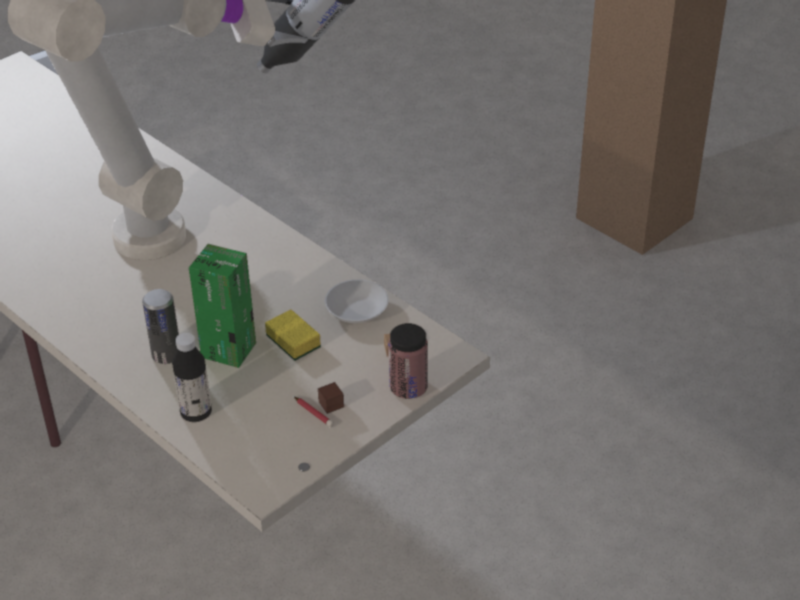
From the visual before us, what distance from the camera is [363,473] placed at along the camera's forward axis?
3528 mm

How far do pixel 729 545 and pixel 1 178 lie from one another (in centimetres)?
185.4

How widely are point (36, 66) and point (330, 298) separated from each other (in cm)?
110.0

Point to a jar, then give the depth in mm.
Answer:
(408, 361), 2328 mm

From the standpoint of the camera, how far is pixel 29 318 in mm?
2561

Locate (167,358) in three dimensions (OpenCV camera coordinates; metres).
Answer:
(-0.404, 0.102, 2.451)

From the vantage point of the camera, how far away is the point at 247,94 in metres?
4.87

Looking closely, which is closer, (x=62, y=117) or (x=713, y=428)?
(x=62, y=117)

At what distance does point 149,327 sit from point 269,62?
2.456 ft

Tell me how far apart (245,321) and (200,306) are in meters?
0.09

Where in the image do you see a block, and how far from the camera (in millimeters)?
[331,397], 2351 millimeters

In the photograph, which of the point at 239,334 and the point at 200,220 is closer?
the point at 239,334

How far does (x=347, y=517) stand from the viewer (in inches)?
134.65

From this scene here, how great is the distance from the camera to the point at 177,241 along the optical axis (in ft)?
8.84

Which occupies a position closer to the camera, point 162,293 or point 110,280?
point 162,293

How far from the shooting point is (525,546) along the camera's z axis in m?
3.35

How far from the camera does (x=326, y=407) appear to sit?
7.733 ft

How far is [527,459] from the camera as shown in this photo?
3558mm

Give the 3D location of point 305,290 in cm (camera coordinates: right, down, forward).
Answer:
(-17.5, -1.8, 261.2)
